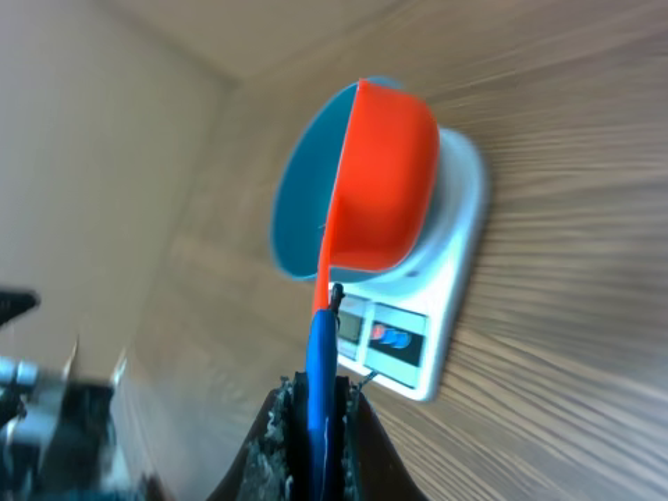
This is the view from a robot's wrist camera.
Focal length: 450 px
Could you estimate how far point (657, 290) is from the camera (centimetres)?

Point (657, 290) sits about 24.4 centimetres away.

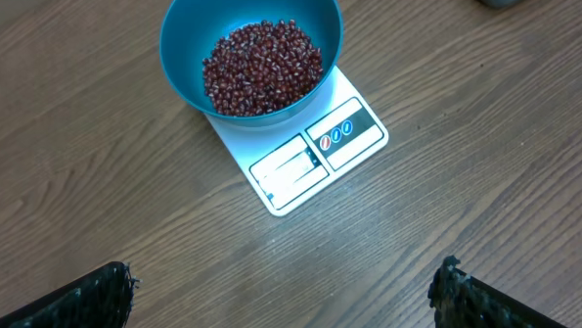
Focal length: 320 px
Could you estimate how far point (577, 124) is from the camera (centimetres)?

Point (577, 124) sits about 34.6 centimetres away.

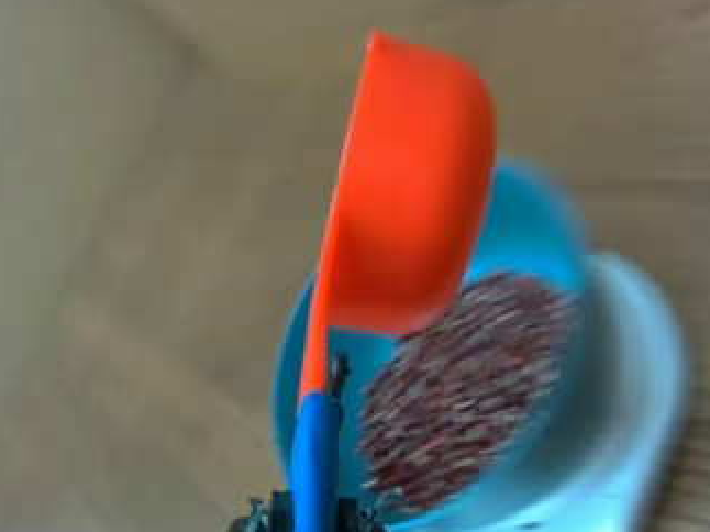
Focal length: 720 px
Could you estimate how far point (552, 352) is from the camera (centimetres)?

Point (552, 352) sits about 31.3 centimetres away.

